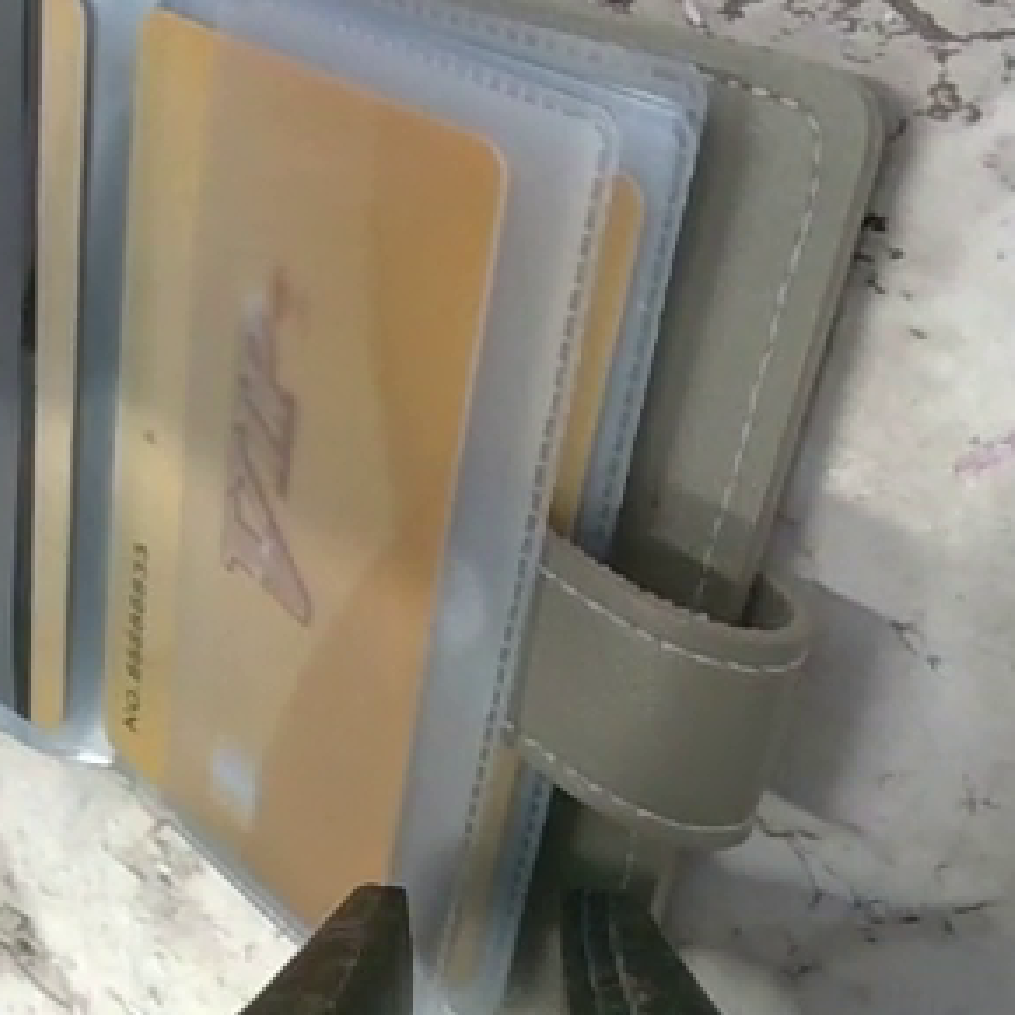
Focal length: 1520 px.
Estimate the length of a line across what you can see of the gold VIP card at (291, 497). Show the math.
True size ≈ 8.6 cm
Edges: (259, 886), (327, 74)
Size in pixels = √((327 - 259)² + (886 - 74)²) = 815 px
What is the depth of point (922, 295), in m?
0.122
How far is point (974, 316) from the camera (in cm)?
12.1
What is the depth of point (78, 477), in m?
0.170
